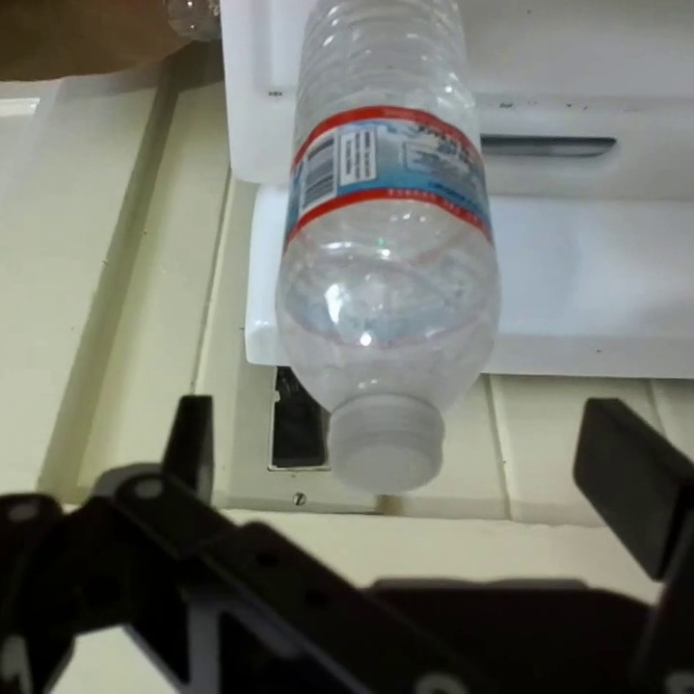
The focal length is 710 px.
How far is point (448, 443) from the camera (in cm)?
37.1
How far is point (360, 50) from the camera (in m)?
0.24
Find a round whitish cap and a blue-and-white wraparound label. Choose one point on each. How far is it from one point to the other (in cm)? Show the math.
Round whitish cap: pixel (386, 443), depth ≈ 17.1 cm
Blue-and-white wraparound label: pixel (394, 174), depth ≈ 18.7 cm
Gap across the image ≈ 6.9 cm
Depth gap = 18.7 - 17.1 = 1.6 cm
Straight-line distance = sqrt(gap across the image^2 + depth gap^2) = sqrt(6.9^2 + 1.6^2) = 7.1 cm
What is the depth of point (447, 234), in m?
0.18
